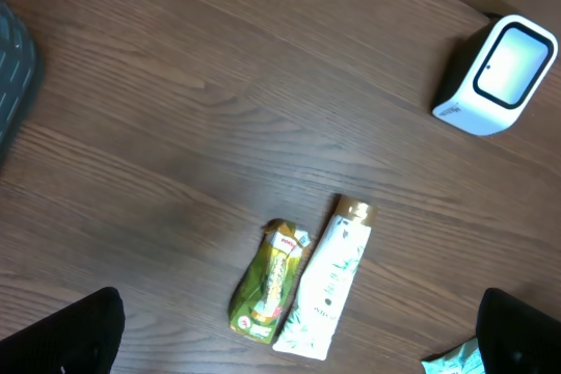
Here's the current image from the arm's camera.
How wide is the green pouch, so I know how far to open the claw?
A: 2.3 inches B: 1.5 inches
A: 2.3 inches
What's the depth of the green pouch in this frame?
A: 14.9 inches B: 9.7 inches
A: 14.9 inches
The green pouch length?
A: 8.5 inches B: 5.6 inches
B: 5.6 inches
